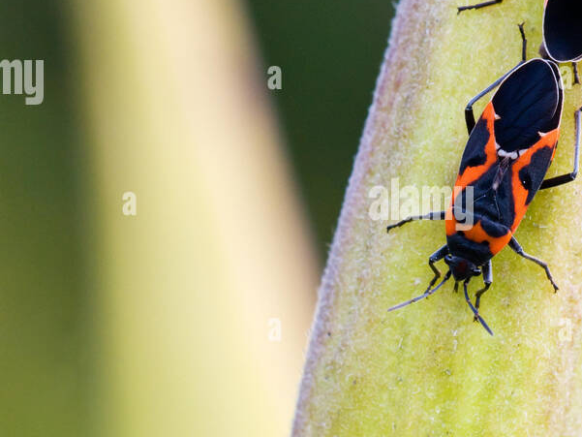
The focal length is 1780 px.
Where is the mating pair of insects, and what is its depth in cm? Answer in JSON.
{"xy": [536, 81], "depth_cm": 8.1}
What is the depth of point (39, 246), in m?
0.115
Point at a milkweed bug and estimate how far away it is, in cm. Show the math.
Position in the image: (500, 174)
Edge pixels: (397, 309), (551, 62)
Size in pixels = √((551 − 397)² + (309 − 62)²) = 291 px
Actual size ≈ 1.4 cm
Distance = focal length × actual size ÷ size in pixels = 1780 × 1.4 ÷ 291 = 8.6 cm
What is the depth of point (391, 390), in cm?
7.5
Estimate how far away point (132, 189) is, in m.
0.099
